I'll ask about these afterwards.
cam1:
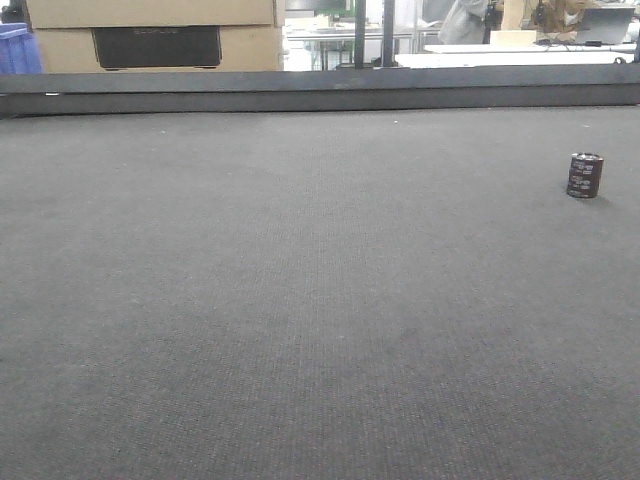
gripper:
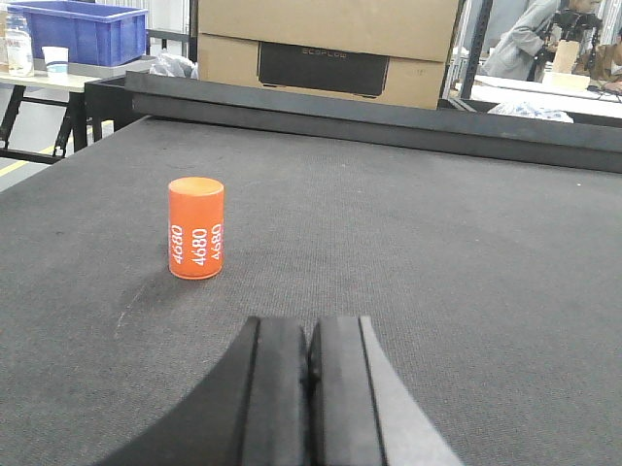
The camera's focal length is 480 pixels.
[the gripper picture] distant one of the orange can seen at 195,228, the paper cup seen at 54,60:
paper cup
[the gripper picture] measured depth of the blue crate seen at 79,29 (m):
1.504
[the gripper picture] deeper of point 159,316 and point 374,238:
point 374,238
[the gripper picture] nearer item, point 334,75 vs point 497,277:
point 497,277
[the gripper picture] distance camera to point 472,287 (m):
0.458
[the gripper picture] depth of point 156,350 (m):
0.331
